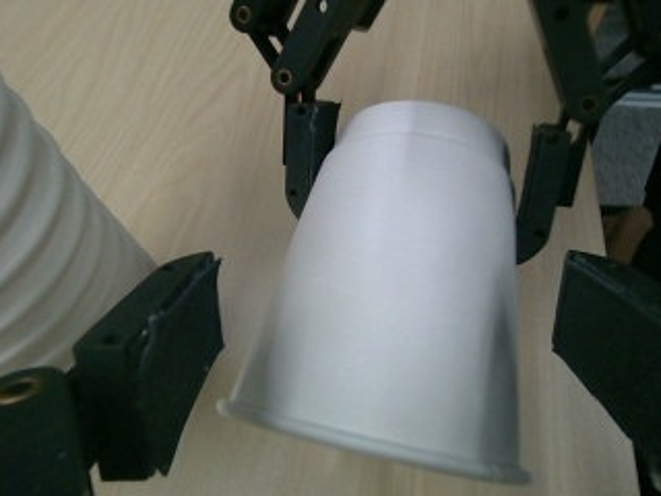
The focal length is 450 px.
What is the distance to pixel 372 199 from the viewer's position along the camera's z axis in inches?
4.54

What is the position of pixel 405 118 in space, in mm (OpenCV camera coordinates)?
(22, -37, 128)

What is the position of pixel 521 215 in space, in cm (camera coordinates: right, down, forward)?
(5.6, -0.9, 13.0)

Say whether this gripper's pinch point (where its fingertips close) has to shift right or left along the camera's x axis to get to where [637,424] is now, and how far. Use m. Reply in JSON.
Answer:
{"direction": "right", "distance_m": 0.035}

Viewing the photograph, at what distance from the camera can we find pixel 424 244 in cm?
10.6

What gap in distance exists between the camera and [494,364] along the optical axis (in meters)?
0.099

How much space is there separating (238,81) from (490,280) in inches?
10.84

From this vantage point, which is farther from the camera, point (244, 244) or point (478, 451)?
point (244, 244)

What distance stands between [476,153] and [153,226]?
0.200 meters

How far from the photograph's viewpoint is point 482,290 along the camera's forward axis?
105 millimetres

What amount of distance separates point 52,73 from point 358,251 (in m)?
0.359

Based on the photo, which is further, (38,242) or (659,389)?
(38,242)

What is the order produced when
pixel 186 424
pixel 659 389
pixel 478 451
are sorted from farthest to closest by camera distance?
pixel 186 424, pixel 478 451, pixel 659 389

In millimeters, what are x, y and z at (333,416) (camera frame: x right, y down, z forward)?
(1, 34, 90)

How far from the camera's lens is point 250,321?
0.742 ft

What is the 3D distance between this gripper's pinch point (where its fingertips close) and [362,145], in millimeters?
40

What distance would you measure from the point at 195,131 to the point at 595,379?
0.283 meters

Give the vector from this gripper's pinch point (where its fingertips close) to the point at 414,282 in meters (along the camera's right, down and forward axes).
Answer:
(0.006, 0.000, -0.012)

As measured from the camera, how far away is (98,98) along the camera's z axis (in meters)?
0.332

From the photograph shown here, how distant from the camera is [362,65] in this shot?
1.067ft

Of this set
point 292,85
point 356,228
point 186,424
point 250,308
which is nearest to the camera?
point 356,228

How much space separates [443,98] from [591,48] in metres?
0.196

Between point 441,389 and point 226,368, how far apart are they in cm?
14.5

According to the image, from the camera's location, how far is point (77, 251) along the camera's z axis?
143mm

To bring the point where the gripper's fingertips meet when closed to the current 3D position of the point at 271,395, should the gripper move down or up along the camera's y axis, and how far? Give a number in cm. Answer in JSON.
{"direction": "down", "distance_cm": 2.2}

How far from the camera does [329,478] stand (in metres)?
0.186

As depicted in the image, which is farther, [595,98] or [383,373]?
[595,98]
